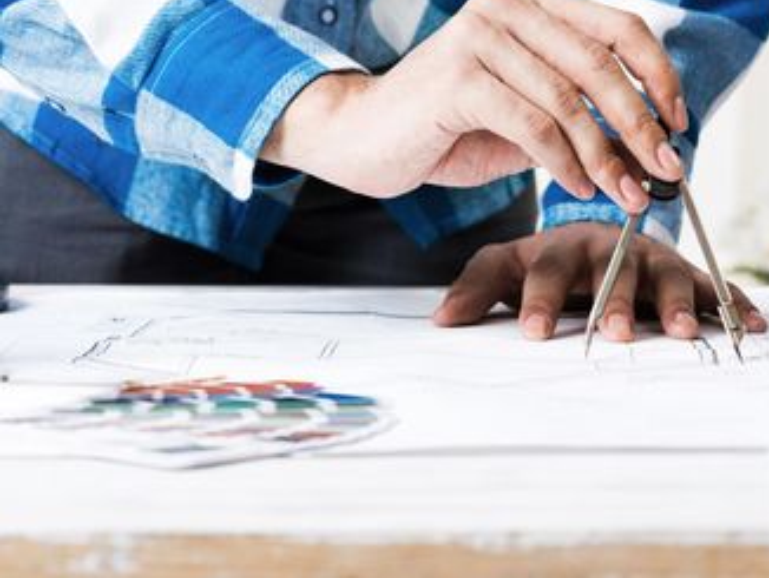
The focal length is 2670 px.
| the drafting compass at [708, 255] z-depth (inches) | 41.1 |
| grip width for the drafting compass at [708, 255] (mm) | 64 |
